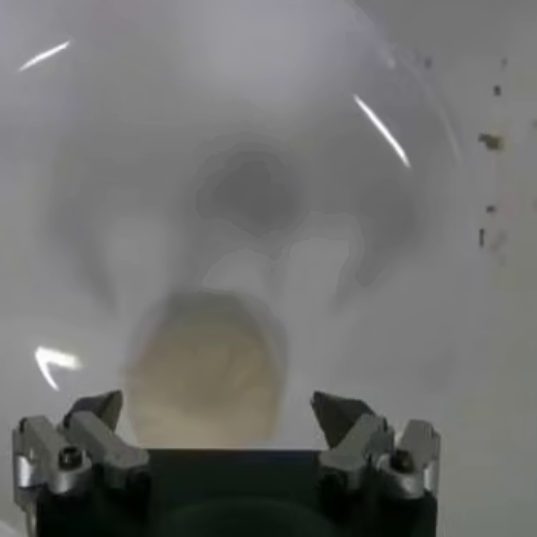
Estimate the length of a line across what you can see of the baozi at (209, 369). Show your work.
True size: about 9.1 cm
Edges: (123, 369), (285, 369)
Size in pixels = 285 - 123 = 162 px
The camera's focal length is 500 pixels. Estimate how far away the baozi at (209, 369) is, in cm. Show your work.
Depth = focal length * true size / size in pixels = 500 * 9.1 / 162 = 28.1 cm
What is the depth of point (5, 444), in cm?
27.6
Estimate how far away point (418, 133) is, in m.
0.281
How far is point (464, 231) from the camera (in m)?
0.287
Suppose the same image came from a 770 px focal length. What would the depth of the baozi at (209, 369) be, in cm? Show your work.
Depth = focal length * true size / size in pixels = 770 * 9.1 / 162 = 43.3 cm
